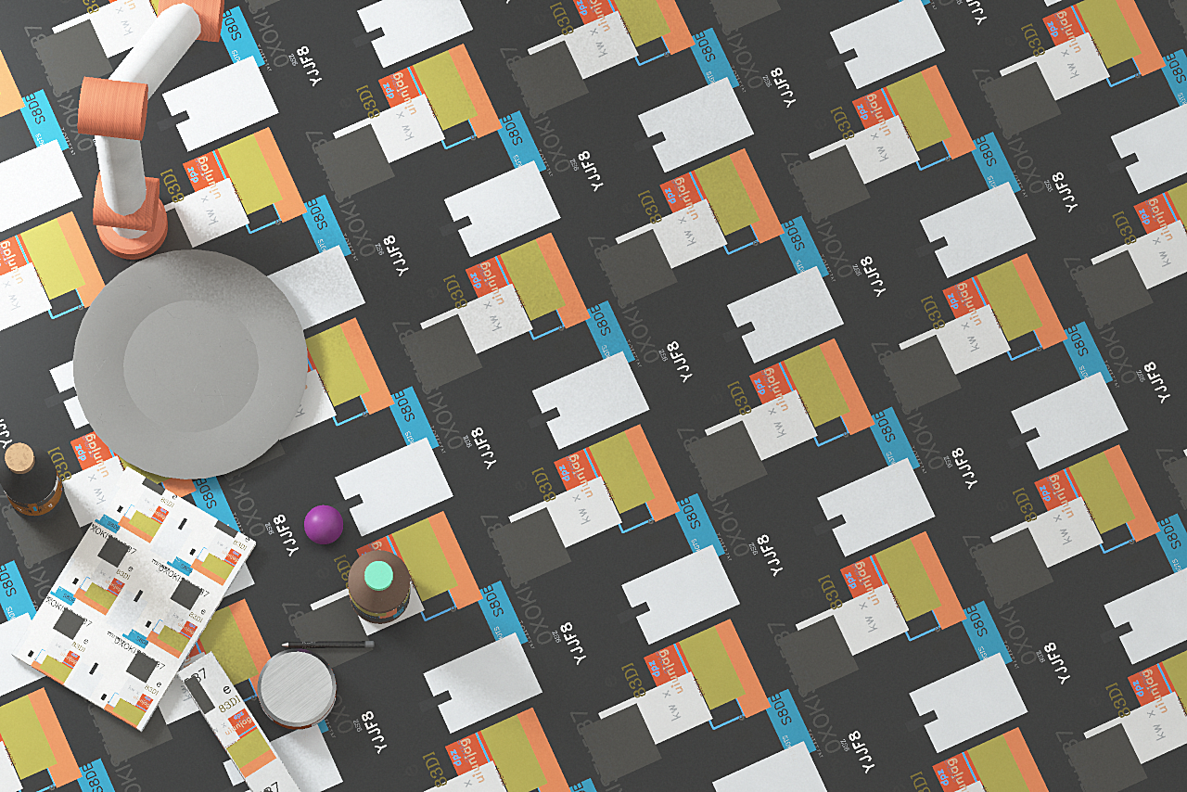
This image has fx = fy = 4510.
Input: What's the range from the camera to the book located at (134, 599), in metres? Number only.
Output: 4.90
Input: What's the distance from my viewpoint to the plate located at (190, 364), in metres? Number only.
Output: 4.96
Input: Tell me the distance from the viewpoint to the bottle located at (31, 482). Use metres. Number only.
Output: 4.76
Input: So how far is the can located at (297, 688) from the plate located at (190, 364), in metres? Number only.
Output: 0.38
